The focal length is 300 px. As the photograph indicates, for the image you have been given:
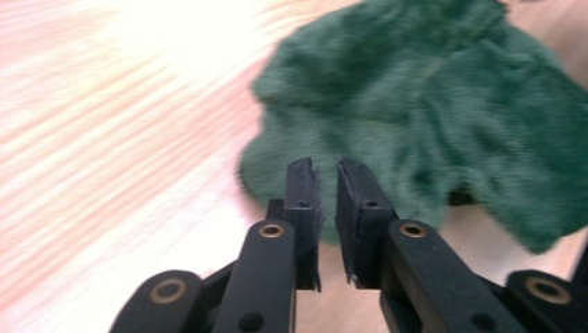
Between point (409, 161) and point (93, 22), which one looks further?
point (93, 22)

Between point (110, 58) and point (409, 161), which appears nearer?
point (409, 161)

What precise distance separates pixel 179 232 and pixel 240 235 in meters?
0.03

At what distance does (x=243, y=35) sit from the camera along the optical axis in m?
0.21

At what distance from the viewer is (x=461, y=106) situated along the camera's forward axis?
0.14m

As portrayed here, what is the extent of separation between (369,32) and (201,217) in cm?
12.1

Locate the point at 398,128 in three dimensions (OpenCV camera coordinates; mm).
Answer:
(51, -19, 147)

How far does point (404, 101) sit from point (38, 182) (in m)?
0.18

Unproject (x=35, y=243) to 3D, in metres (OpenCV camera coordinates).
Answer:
(-0.119, 0.035, 0.137)

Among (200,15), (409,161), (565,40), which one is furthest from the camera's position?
(565,40)

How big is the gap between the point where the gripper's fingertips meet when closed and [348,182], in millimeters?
32

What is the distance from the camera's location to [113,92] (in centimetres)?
17.7

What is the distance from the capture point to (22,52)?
0.593 feet

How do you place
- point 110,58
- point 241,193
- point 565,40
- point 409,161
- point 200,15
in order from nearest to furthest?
point 409,161 → point 241,193 → point 110,58 → point 200,15 → point 565,40

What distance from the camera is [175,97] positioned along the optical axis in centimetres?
18.0

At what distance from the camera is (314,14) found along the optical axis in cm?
22.6

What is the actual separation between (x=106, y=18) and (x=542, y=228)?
271 millimetres

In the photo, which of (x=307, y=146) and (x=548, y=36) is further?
(x=548, y=36)

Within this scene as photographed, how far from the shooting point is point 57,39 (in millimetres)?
188

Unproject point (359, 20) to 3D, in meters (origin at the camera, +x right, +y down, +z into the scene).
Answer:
(0.031, -0.070, 0.143)

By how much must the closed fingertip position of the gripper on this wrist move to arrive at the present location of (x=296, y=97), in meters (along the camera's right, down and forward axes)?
(-0.009, -0.037, 0.014)

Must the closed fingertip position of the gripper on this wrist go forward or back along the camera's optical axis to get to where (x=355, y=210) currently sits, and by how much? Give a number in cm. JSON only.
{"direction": "back", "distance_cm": 4.0}

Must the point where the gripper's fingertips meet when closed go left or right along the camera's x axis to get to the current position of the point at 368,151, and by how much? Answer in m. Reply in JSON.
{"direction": "right", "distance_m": 0.024}

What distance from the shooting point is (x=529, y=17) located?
0.26 m

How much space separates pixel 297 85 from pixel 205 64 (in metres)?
0.09

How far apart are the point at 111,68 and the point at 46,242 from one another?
0.345ft

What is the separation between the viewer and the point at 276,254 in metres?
0.06
